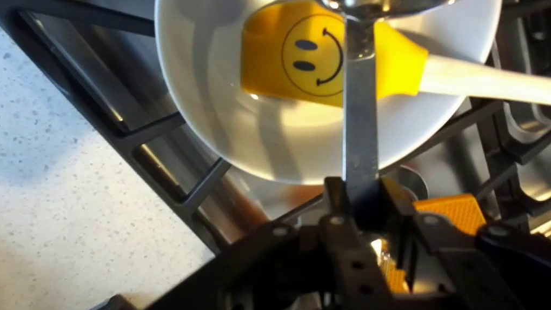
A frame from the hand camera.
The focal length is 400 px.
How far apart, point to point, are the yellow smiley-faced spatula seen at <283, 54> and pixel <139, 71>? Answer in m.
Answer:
0.119 m
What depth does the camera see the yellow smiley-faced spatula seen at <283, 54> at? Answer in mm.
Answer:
244 mm
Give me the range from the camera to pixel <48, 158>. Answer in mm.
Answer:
318 mm
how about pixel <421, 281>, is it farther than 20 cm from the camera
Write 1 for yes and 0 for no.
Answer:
0
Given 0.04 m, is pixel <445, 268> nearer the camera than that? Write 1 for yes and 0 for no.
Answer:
0
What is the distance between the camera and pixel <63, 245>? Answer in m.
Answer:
0.361 m
